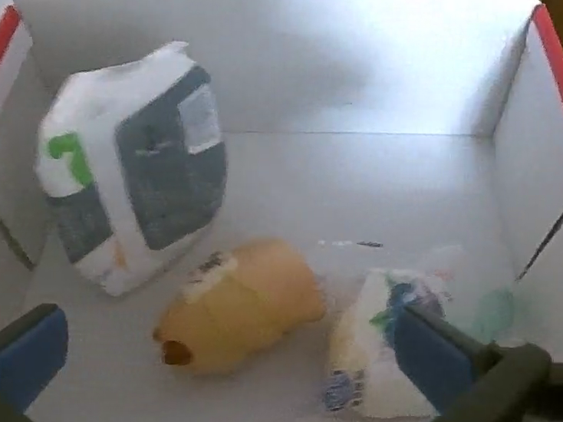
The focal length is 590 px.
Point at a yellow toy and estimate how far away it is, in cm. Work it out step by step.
Location: (248, 297)
Opposite edges: (161, 347), (306, 263)
Apparent size = sqrt((306 - 161)^2 + (347 - 263)^2) = 168 px
Physical size: about 7.3 cm
Distance from the camera = focal length * physical size / apparent size = 590 * 7.3 / 168 = 25.6 cm
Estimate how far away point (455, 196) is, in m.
0.298
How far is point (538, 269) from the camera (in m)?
0.243
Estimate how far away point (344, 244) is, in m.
0.290
